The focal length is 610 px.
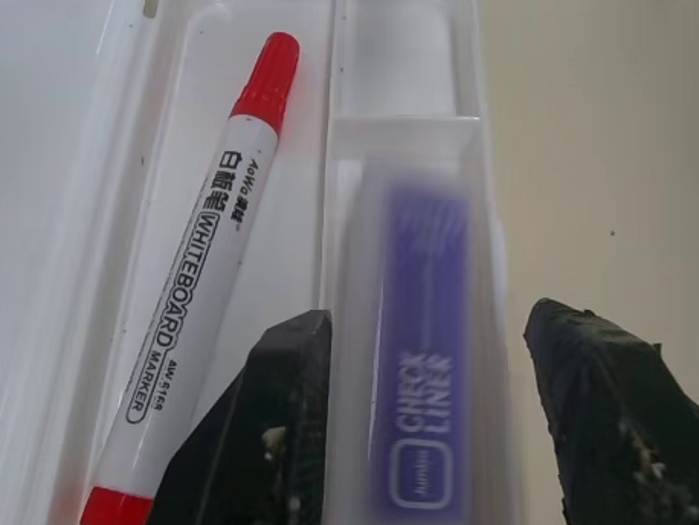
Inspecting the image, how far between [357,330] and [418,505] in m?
0.037

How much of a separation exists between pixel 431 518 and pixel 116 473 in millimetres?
62

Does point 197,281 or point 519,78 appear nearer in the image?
point 197,281

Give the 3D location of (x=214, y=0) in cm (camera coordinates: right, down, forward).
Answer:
(-4.0, -7.9, 18.4)

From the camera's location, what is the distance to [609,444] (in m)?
0.069

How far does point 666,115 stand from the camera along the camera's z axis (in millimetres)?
166

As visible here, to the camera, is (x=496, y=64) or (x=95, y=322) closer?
(x=95, y=322)

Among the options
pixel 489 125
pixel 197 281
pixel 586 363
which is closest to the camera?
pixel 586 363

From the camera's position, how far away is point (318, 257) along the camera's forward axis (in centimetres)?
14.8

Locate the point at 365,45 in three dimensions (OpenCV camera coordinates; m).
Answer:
(0.005, -0.063, 0.176)

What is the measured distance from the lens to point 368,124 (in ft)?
0.535

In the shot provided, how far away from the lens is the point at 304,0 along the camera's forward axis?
0.184 metres

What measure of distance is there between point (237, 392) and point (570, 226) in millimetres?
104

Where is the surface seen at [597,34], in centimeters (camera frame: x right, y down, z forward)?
(7.5, -6.9, 17.9)

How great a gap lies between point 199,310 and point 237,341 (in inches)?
0.47

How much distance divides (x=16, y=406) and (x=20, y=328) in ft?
0.053

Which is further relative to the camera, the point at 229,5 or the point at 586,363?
the point at 229,5

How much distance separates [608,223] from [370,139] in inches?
2.58

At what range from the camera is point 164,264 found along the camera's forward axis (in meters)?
0.147

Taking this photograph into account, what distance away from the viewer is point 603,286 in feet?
0.470

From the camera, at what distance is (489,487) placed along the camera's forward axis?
123 millimetres

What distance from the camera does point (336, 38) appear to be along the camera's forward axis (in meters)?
0.177

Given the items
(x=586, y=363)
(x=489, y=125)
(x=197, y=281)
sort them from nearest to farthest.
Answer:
(x=586, y=363)
(x=197, y=281)
(x=489, y=125)
